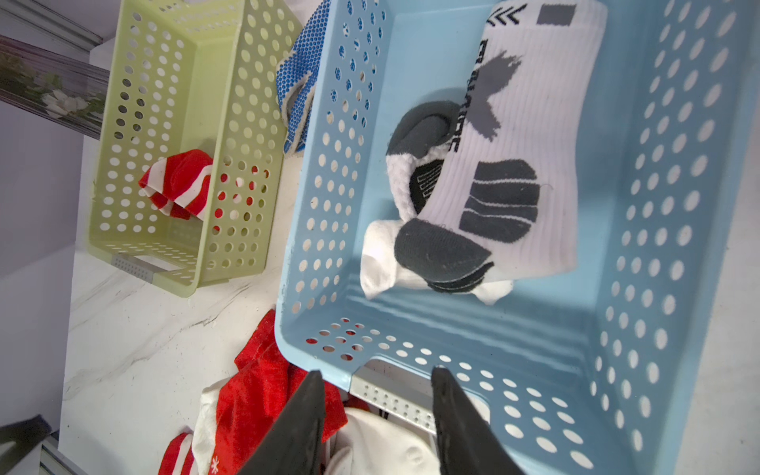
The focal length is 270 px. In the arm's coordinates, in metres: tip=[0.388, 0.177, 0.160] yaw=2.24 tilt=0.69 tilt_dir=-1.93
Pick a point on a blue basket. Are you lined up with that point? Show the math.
Blue basket: pixel (579, 360)
Where the gripper would land if lowered vertically: (443, 315)
Offset right in the image ≈ 0.094 m
Offset up in the image ≈ -0.022 m
Image right, in the arm's axes = (cos(yaw), sin(yaw)) = (cos(2.24), sin(2.24)) = (-0.620, 0.784)
Image up, in the arm's axes = (-sin(yaw), cos(yaw)) = (-0.784, -0.620)
Move = offset right × image right + offset up × image up = 0.094 × (-0.620, 0.784) + (-0.022) × (-0.784, -0.620) = (-0.041, 0.087) m
Goal = tip + move = (0.388, 0.177) + (-0.041, 0.087) = (0.347, 0.264) m
Length of the move = √((-0.041)² + 0.087²) = 0.096 m
Lined up (within 0.02 m)? 0.096 ≥ 0.02, so no
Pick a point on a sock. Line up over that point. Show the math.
Sock: pixel (500, 211)
Where the gripper would land if lowered vertically: (443, 315)
Offset right in the image ≈ 0.045 m
Offset up in the image ≈ 0.069 m
Image right, in the arm's axes = (cos(yaw), sin(yaw)) = (cos(2.24), sin(2.24)) = (-0.620, 0.784)
Image up, in the arm's axes = (-sin(yaw), cos(yaw)) = (-0.784, -0.620)
Move = offset right × image right + offset up × image up = 0.045 × (-0.620, 0.784) + 0.069 × (-0.784, -0.620) = (-0.082, -0.008) m
Goal = tip + move = (0.388, 0.177) + (-0.082, -0.008) = (0.306, 0.169) m
Length of the move = √((-0.082)² + (-0.008)²) = 0.082 m
Lined up before the move (within 0.02 m)? 0.082 ≥ 0.02, so no
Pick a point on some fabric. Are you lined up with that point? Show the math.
Fabric: pixel (175, 182)
Where the gripper would land if lowered vertically: (443, 315)
Offset right in the image ≈ -0.294 m
Offset up in the image ≈ 0.127 m
Image right, in the arm's axes = (cos(yaw), sin(yaw)) = (cos(2.24), sin(2.24)) = (-0.620, 0.784)
Image up, in the arm's axes = (-sin(yaw), cos(yaw)) = (-0.784, -0.620)
Move = offset right × image right + offset up × image up = -0.294 × (-0.620, 0.784) + 0.127 × (-0.784, -0.620) = (0.083, -0.309) m
Goal = tip + move = (0.388, 0.177) + (0.083, -0.309) = (0.471, -0.132) m
Length of the move = √(0.083² + (-0.309)²) = 0.320 m
Lined up (within 0.02 m)? 0.320 ≥ 0.02, so no
